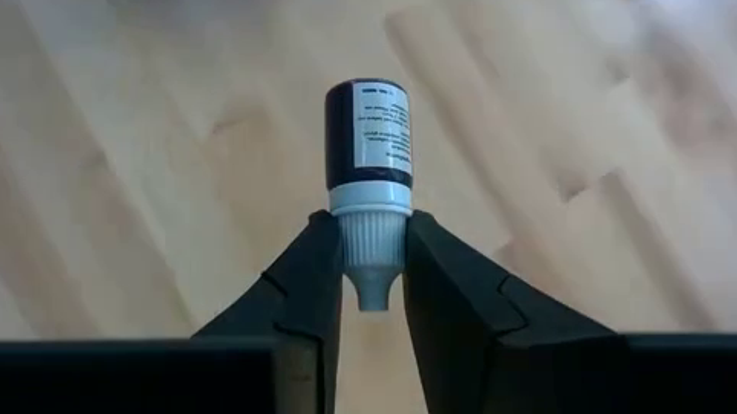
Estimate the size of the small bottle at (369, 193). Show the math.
Physical span ≈ 4.8 cm
Opposite edges: (369, 80), (369, 310)
Span in the image = 310 − 80 = 230 px
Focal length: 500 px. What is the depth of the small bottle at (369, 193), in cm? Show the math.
Distance from the camera = focal length × physical span / span in the image = 500 × 4.8 / 230 = 10.4 cm
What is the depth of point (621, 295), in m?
0.302
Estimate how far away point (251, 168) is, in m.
0.280
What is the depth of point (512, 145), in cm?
30.7
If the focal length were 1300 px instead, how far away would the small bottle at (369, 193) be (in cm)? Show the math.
Distance from the camera = focal length × physical span / span in the image = 1300 × 4.8 / 230 = 27.1 cm
